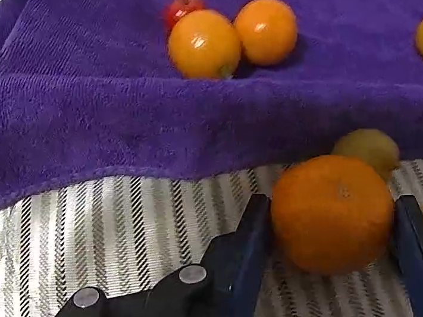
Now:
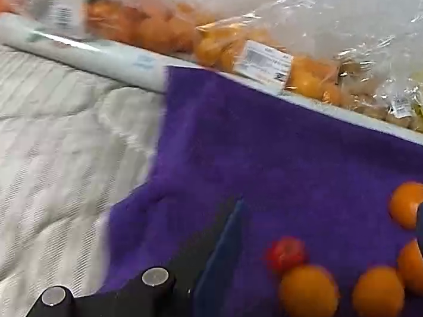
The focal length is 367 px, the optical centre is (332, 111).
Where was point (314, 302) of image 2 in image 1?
[209, 44]
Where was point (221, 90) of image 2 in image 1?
out of view
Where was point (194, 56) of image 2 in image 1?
out of view
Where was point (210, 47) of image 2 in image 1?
out of view
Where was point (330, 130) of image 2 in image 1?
out of view
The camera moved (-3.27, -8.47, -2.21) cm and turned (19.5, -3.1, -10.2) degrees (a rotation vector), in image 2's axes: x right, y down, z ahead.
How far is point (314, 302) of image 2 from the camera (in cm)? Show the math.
Match in image 1: (209, 44)
Lens distortion: too large to triangulate
Depth ≈ 17.2 cm
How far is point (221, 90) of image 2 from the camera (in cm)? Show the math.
Match in image 1: out of view, so can't triangulate
Depth ≈ 27.8 cm
